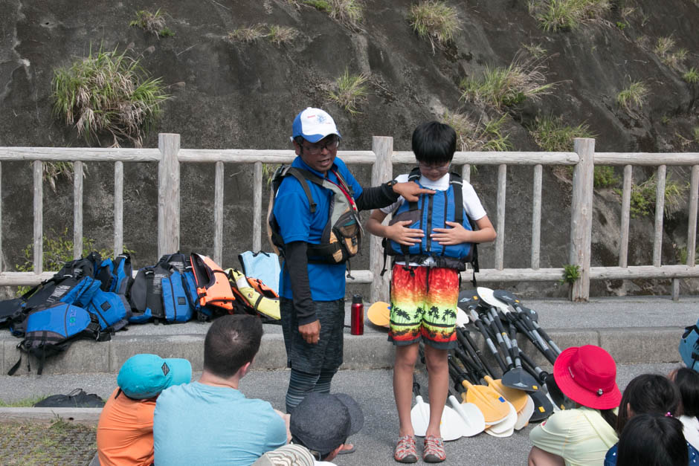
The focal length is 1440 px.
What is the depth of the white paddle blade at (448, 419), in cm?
911.7
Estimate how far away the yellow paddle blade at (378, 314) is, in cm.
1243.7
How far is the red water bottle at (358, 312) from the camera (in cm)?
1190.6
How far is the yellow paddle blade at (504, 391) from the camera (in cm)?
964.1
